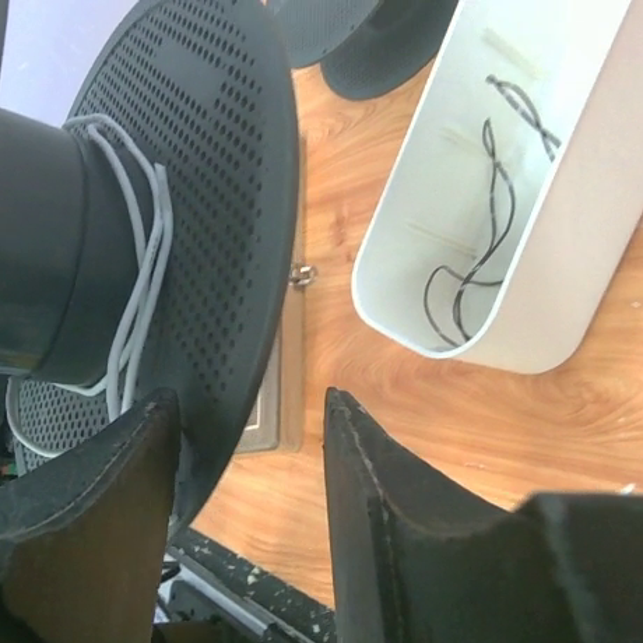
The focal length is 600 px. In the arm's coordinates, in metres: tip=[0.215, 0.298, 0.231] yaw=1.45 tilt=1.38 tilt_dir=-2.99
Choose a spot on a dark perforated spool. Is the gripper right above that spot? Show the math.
Dark perforated spool: at (189, 80)
Spot straight below the gripper: (243, 404)
Error right in the image ≈ 0.005 m (as if seen from straight overhead; perspective puts the point's pixel left of the landing spot)
Error up in the image ≈ 0.087 m
Image right, in the arm's axes = (cos(yaw), sin(yaw)) = (cos(1.45), sin(1.45)) = (0.121, 0.993)
Image up, in the arm's axes = (-sin(yaw), cos(yaw)) = (-0.993, 0.121)
Move = error right · image right + error up · image up = 0.005 · (0.121, 0.993) + 0.087 · (-0.993, 0.121) = (-0.086, 0.015) m
Goal = tip + move = (0.215, 0.298) + (-0.086, 0.015) = (0.129, 0.313) m
Length of the move = √((-0.086)² + 0.015²) = 0.087 m
Lined up (within 0.02 m)? 0.087 ≥ 0.02, so no
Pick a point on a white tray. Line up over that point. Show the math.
White tray: at (608, 59)
Spot straight below the gripper: (243, 404)
Error right in the image ≈ 0.051 m
Error up in the image ≈ 0.152 m
Image right, in the arm's axes = (cos(yaw), sin(yaw)) = (cos(1.45), sin(1.45)) = (0.121, 0.993)
Image up, in the arm's axes = (-sin(yaw), cos(yaw)) = (-0.993, 0.121)
Move = error right · image right + error up · image up = 0.051 · (0.121, 0.993) + 0.152 · (-0.993, 0.121) = (-0.145, 0.069) m
Goal = tip + move = (0.215, 0.298) + (-0.145, 0.069) = (0.070, 0.367) m
Length of the move = √((-0.145)² + 0.069²) = 0.161 m
Lined up to begin with (within 0.02 m)? 0.161 ≥ 0.02, so no
